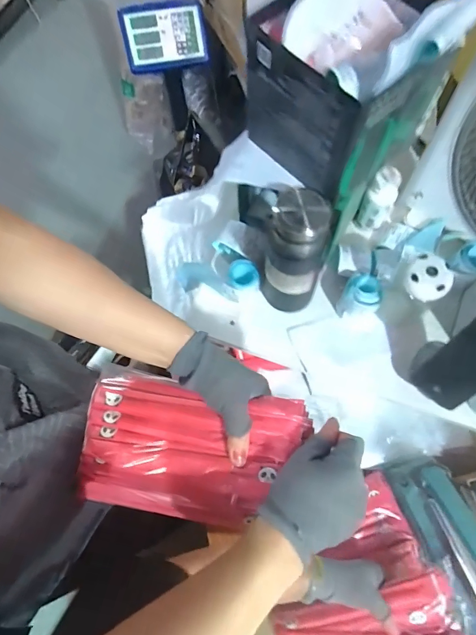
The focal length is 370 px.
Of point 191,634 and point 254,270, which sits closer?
point 191,634

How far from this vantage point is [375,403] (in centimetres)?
58.3

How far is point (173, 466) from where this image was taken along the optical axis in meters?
0.368

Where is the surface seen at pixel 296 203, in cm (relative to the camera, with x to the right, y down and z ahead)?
(6.9, -13.1, 45.4)

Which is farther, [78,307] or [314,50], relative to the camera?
[314,50]

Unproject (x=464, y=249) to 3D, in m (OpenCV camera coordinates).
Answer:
(0.376, -0.110, 0.623)

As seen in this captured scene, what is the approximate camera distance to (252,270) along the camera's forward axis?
60.9 cm

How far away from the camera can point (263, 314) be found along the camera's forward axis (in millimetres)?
633

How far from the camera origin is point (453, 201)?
607mm

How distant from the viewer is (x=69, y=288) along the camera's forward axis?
337mm

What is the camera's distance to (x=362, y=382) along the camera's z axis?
58.6 cm

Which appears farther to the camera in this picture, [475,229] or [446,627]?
[475,229]

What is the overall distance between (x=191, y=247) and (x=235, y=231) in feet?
1.428

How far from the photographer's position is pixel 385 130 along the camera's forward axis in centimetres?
45.1

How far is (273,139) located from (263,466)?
1.365ft

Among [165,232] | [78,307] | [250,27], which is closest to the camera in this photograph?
[78,307]

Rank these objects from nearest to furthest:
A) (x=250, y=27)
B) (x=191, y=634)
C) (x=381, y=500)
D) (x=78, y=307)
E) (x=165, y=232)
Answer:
(x=191, y=634) < (x=78, y=307) < (x=250, y=27) < (x=381, y=500) < (x=165, y=232)

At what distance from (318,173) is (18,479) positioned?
47.8 cm

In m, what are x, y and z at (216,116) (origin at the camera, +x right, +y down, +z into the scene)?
(-0.089, -0.823, 1.641)

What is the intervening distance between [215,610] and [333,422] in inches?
7.56

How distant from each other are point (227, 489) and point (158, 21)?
1286 mm

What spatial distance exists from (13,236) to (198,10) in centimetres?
113.0

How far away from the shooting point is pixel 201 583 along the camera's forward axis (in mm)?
255
